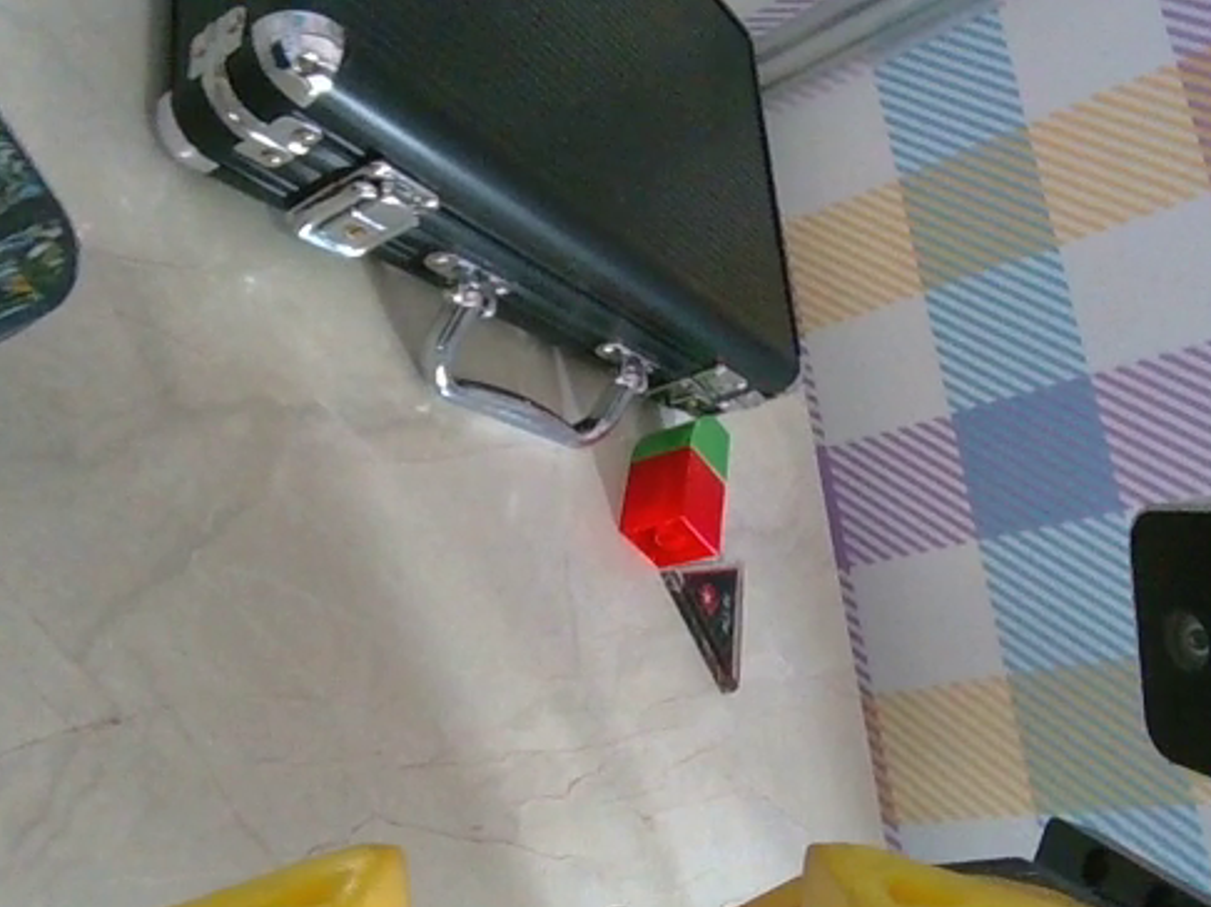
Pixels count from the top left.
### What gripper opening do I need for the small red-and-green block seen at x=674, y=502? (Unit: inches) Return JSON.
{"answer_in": 1.7}

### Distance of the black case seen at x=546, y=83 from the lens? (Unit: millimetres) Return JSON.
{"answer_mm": 319}

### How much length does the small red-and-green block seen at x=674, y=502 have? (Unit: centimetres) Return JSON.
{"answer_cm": 6.2}

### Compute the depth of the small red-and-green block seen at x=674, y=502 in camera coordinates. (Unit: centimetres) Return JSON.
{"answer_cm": 41.5}

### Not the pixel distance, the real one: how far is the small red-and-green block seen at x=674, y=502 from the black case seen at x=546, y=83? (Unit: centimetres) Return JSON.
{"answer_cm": 17.2}

